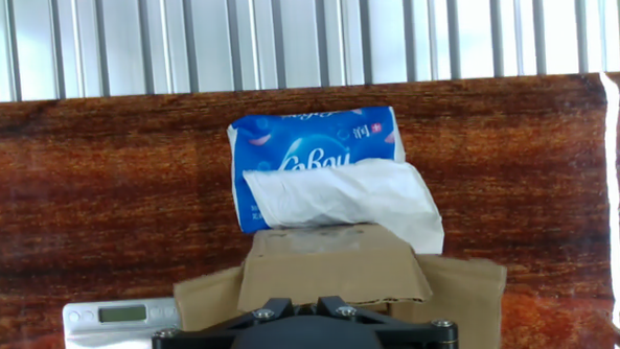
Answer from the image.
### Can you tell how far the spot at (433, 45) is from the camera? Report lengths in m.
I'd estimate 0.437 metres.

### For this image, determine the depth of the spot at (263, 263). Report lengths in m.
0.299 metres, roughly.

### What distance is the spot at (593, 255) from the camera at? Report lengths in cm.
I'd say 44.4 centimetres.

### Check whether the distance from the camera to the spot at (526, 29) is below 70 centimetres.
Yes

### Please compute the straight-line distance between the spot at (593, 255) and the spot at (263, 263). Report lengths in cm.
Roughly 33.0 centimetres.

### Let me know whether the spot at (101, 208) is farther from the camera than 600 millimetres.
No

